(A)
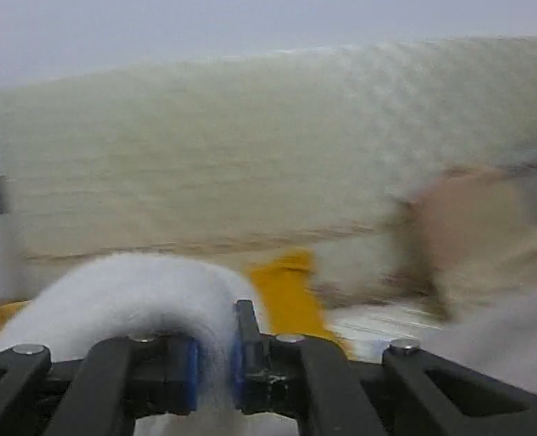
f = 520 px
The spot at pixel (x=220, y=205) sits 99 cm from the camera.
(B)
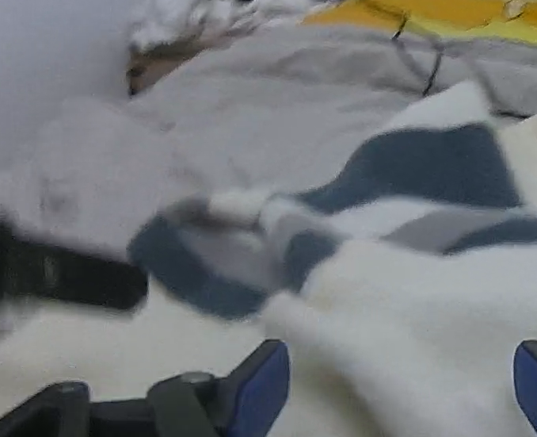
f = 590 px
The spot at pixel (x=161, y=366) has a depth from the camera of 28 cm.
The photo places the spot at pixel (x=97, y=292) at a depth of 17 cm.
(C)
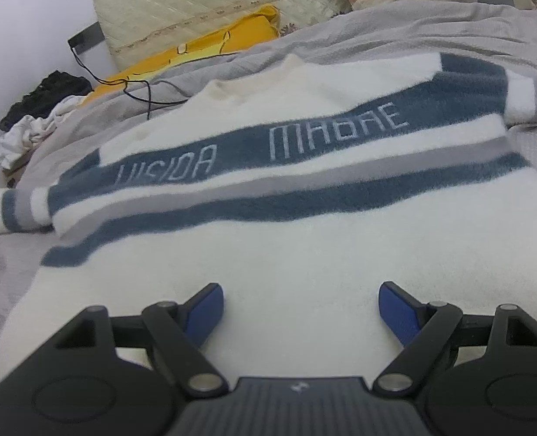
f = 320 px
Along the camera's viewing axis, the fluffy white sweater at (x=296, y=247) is 21 cm out.
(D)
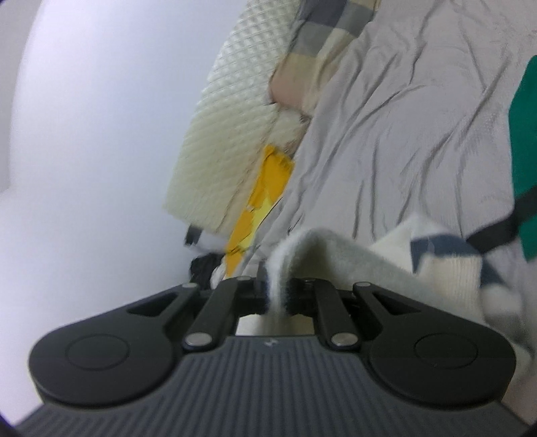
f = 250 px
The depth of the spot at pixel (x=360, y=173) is 53 cm.
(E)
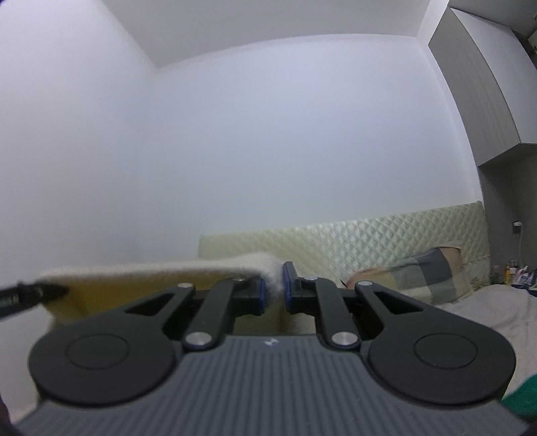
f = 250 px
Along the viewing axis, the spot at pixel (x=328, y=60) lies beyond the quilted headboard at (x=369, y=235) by 29 cm.
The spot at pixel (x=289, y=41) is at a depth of 159 cm.
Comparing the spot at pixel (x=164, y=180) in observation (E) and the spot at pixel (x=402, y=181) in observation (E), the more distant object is the spot at pixel (x=164, y=180) in observation (E).
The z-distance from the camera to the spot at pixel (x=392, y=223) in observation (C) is 19 cm.
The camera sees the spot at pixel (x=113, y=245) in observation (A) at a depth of 97 cm.
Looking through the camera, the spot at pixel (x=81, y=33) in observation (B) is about 111 cm away.
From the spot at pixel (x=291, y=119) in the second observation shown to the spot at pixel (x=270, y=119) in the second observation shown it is 2 cm.
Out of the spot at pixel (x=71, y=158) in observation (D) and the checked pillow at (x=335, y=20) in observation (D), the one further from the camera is the spot at pixel (x=71, y=158) in observation (D).
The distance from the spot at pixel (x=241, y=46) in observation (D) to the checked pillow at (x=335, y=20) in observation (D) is 43 cm.
